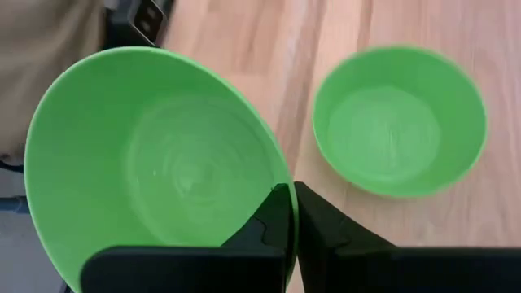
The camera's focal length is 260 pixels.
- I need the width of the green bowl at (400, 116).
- 4.8 inches
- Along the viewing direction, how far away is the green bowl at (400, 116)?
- 8.7 inches
